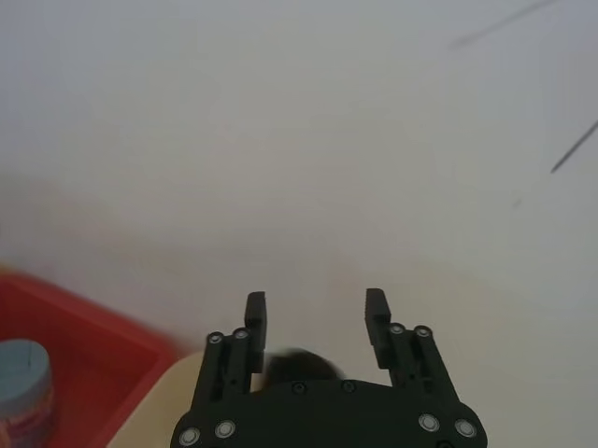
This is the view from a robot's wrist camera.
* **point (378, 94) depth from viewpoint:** 193 mm
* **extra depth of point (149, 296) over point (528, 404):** 63 mm
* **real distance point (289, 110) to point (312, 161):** 32 mm
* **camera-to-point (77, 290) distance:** 332 mm
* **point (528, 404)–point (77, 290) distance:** 377 mm
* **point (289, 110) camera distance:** 209 mm
